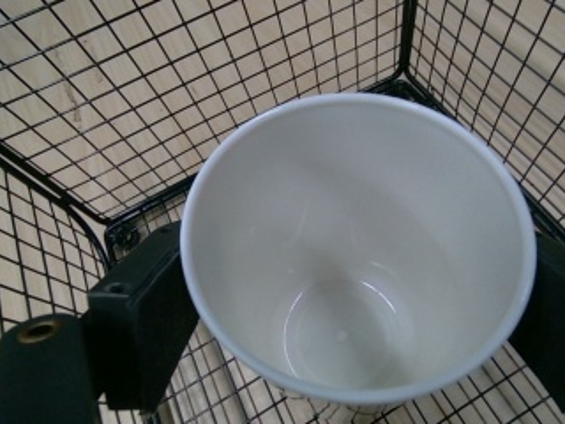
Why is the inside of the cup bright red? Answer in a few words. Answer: It isn't red; it's white.
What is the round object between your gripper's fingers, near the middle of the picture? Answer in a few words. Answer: A cup
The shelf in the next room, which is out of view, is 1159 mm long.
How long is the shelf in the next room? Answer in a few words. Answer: 1159 mm
Is it the case that point column 117, row 249 lies farther from the camera than the empty cup at column 355, row 248? Answer: Yes
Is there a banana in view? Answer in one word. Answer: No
